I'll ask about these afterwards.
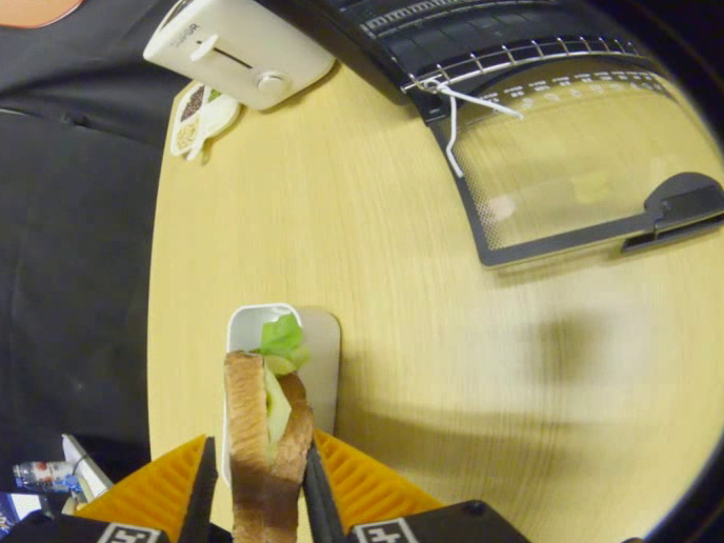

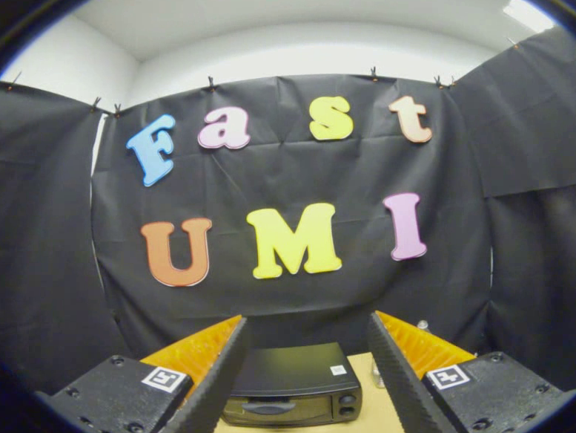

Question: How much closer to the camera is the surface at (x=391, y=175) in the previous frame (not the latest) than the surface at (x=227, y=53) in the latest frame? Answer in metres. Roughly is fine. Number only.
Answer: 0.81

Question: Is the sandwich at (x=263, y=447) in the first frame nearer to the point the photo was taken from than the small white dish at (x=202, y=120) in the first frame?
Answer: yes

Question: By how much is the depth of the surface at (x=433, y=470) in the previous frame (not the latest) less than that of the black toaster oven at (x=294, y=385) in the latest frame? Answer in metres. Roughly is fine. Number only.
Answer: 0.21

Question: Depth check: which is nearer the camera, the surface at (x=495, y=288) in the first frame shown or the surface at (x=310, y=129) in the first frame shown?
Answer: surface at (x=495, y=288) in the first frame shown

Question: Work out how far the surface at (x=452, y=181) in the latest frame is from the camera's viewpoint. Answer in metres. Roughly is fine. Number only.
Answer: 0.95

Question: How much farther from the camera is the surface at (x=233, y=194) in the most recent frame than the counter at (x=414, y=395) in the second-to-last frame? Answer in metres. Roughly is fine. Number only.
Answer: 0.77

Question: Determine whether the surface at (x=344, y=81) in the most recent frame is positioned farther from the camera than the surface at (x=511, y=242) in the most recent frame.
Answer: yes

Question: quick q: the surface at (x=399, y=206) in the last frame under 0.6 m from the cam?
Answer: no

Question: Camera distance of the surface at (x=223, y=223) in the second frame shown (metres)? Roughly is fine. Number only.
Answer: 0.93

